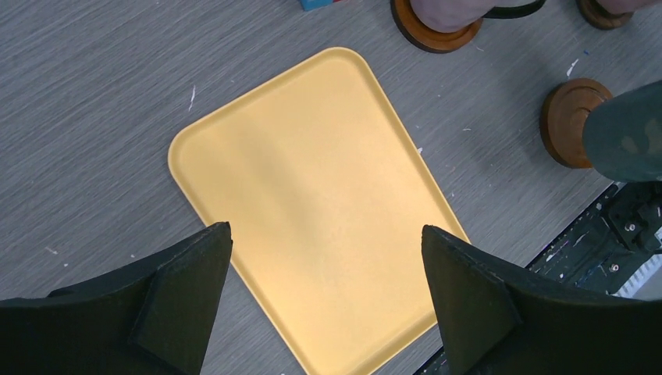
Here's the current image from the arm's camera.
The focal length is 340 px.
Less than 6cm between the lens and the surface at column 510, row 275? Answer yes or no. no
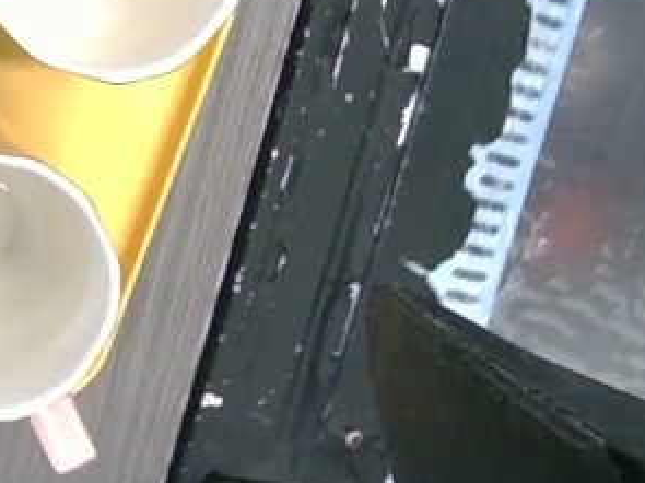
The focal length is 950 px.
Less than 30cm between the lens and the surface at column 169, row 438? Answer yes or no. no
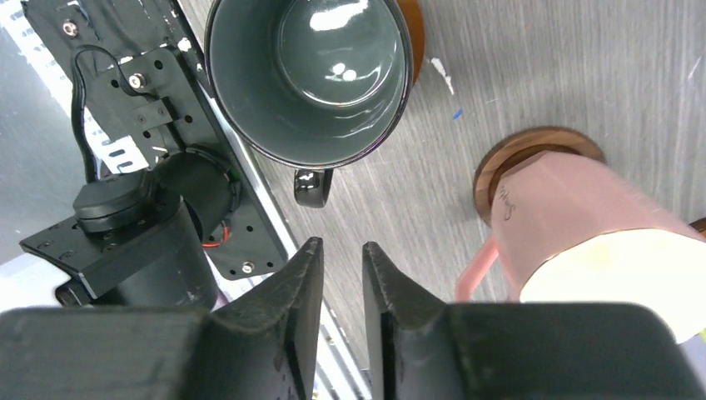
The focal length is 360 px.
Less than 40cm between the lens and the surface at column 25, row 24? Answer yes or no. yes
